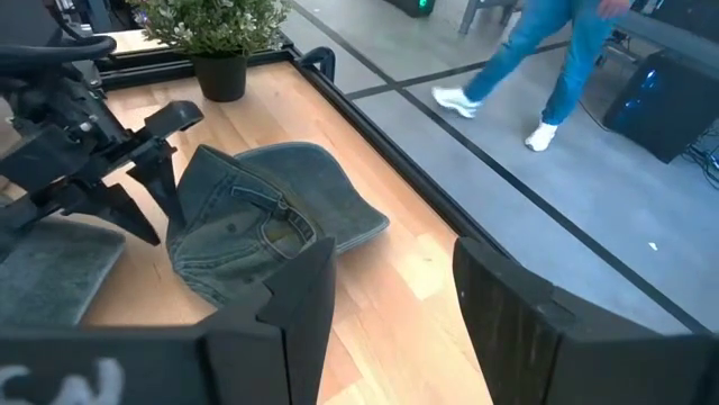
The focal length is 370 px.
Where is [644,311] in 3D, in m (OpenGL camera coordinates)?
(1.170, -0.446, -1.480)

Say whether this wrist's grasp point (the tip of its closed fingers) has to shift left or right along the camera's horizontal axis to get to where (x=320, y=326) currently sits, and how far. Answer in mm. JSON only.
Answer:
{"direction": "left", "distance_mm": 20}

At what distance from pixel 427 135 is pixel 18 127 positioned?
2.02 meters

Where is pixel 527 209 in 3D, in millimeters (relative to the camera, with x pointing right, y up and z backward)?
(842, -39, -1816)

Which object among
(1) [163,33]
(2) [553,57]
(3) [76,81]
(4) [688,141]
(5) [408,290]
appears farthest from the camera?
(2) [553,57]

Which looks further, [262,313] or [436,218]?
[436,218]

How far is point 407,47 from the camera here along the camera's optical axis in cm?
296.4

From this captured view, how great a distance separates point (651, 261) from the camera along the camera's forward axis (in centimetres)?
167.0

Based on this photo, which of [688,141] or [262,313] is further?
[688,141]

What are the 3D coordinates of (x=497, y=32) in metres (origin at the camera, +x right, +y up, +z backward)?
(1.334, 1.632, -3.494)

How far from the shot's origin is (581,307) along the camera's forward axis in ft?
0.22

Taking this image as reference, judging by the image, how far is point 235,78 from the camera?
535 mm

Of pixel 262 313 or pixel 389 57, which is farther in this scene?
pixel 389 57

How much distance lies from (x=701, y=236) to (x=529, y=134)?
100.6 centimetres

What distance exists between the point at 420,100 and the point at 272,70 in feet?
6.23

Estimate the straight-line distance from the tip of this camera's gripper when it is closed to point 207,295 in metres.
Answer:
0.28

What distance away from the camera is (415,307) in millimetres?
373

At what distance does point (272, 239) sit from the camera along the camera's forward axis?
0.38 meters

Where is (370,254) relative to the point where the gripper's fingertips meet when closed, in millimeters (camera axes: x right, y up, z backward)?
(2, -41, -301)

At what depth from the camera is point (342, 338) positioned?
0.34 metres

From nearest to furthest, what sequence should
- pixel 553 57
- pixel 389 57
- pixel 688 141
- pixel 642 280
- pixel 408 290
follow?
pixel 408 290 → pixel 642 280 → pixel 688 141 → pixel 389 57 → pixel 553 57

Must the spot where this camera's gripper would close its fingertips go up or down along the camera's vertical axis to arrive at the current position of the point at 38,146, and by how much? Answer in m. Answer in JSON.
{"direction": "up", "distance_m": 0.057}

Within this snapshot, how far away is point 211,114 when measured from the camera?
0.54 meters

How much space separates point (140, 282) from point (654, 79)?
2867 millimetres

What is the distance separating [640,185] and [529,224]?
88.7cm

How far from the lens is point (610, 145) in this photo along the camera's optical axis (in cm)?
232.2

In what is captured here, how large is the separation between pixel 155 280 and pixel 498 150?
2.08 meters
